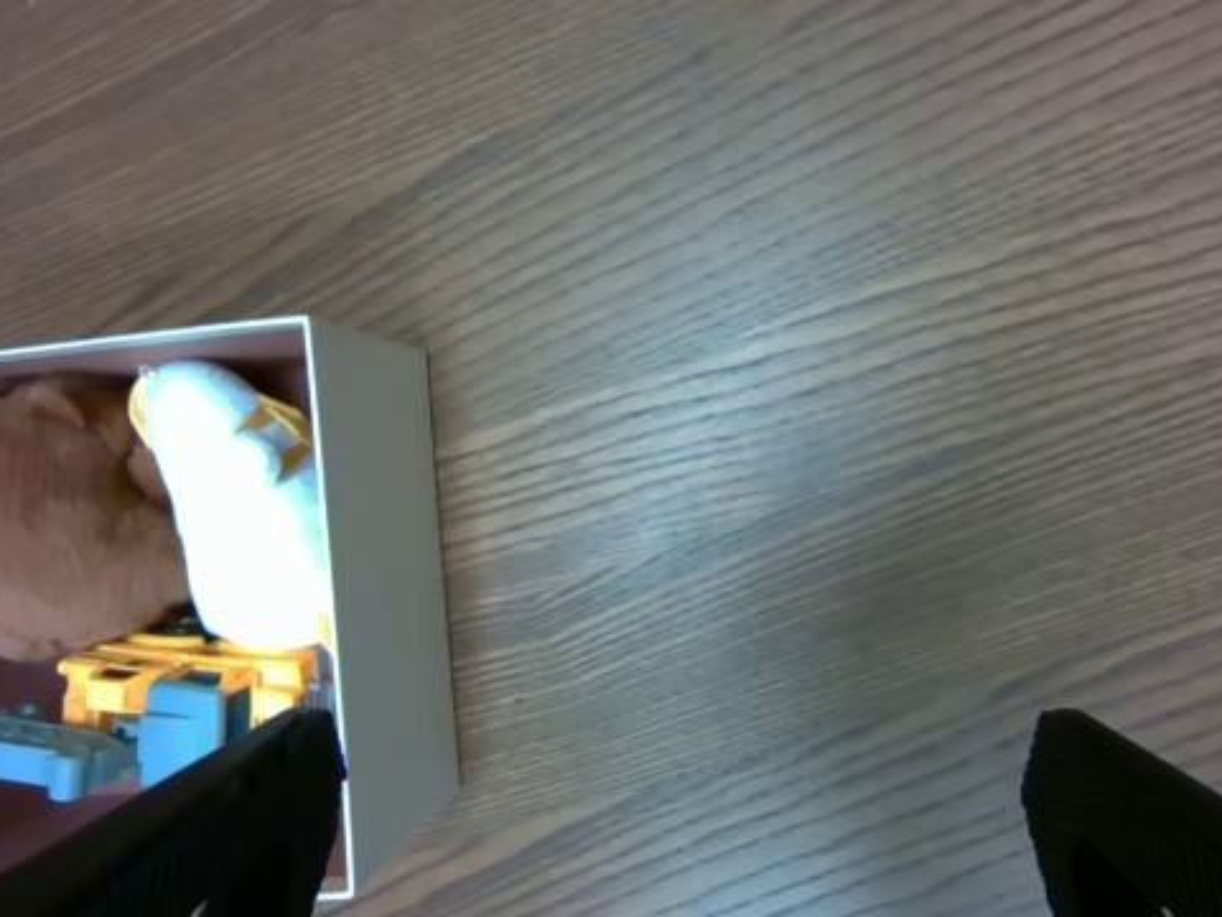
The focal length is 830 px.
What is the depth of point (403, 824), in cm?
30.0
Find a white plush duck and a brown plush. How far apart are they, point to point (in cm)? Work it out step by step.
White plush duck: pixel (227, 436), depth ≈ 30.3 cm
Brown plush: pixel (47, 523), depth ≈ 30.0 cm
Difference across the image ≈ 7.3 cm
Depth difference = 30.3 - 30.0 = 0.3 cm
Total distance = sqrt(difference across the image^2 + depth difference^2) = sqrt(7.3^2 + 0.3^2) = 7.3 cm
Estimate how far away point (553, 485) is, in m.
0.355
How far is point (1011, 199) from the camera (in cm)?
32.9
